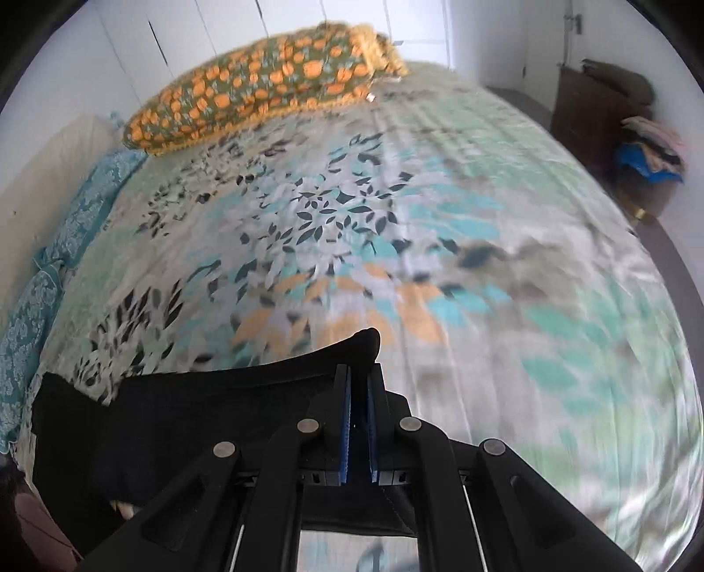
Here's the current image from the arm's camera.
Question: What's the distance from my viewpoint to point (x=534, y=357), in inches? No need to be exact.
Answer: Approximately 8 inches.

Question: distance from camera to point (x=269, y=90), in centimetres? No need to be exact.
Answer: Roughly 56 centimetres from the viewpoint.

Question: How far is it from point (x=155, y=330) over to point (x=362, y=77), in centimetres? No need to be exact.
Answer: The distance is about 74 centimetres.

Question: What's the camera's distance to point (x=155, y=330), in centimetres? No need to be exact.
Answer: Estimated at 32 centimetres.

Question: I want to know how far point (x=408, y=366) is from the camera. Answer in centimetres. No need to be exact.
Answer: Point (x=408, y=366) sits about 23 centimetres away.

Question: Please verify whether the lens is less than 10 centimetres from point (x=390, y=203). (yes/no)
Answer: No

